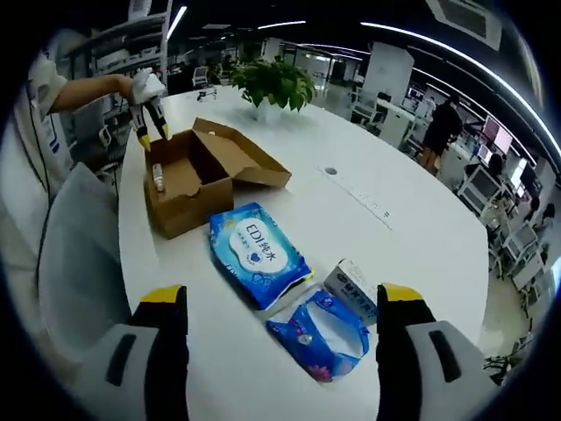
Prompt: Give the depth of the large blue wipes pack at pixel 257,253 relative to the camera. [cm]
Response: 28.5 cm

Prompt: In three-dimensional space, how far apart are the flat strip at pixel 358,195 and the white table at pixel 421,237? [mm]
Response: 223 mm

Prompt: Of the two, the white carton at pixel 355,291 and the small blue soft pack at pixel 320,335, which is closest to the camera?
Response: The small blue soft pack

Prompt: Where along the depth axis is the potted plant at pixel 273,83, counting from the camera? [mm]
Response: 628 mm

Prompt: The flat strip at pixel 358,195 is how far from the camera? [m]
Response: 0.482 m

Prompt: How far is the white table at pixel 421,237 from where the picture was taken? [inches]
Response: 15.5 in

